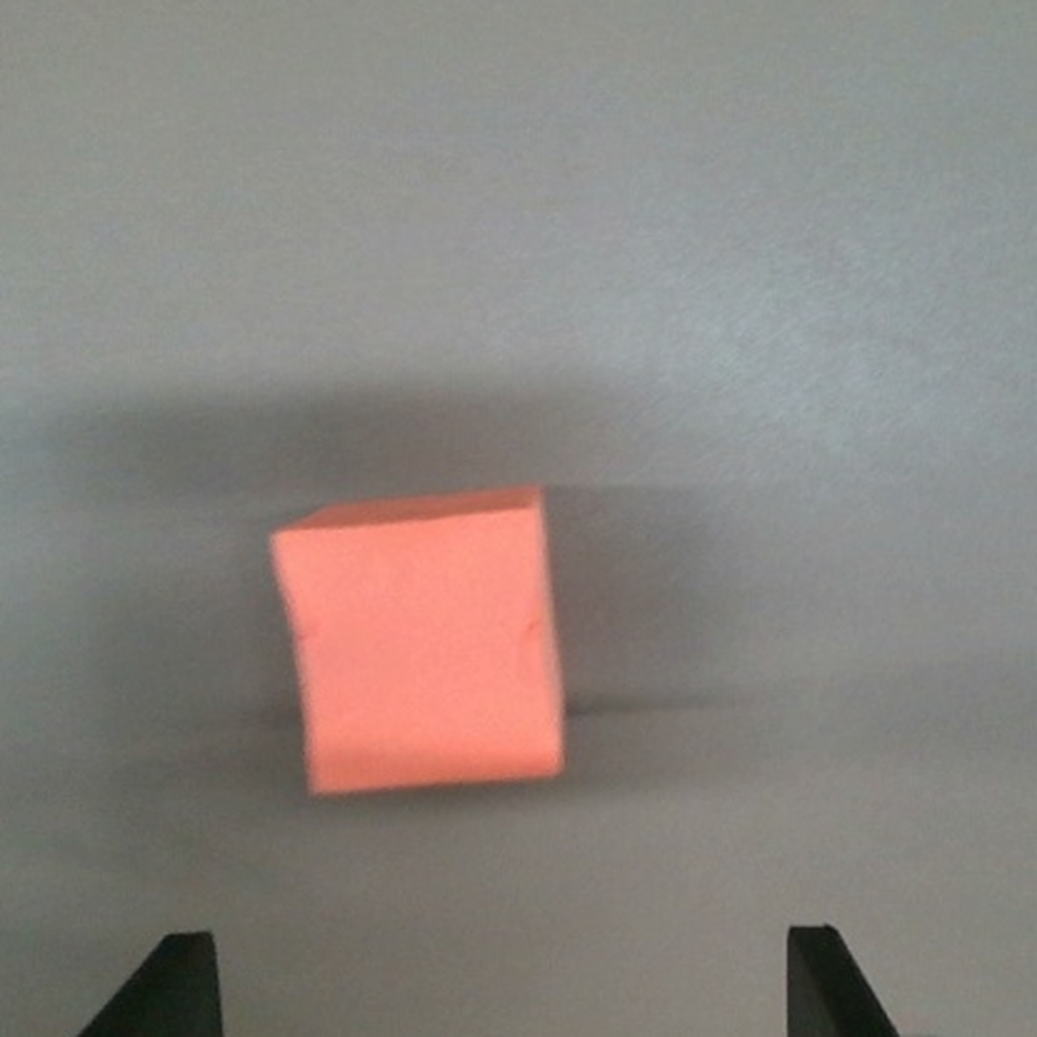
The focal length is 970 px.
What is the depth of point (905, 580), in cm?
28.2
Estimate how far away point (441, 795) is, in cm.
29.4
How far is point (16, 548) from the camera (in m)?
0.279
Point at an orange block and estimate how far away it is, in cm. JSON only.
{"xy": [416, 595], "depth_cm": 22.8}
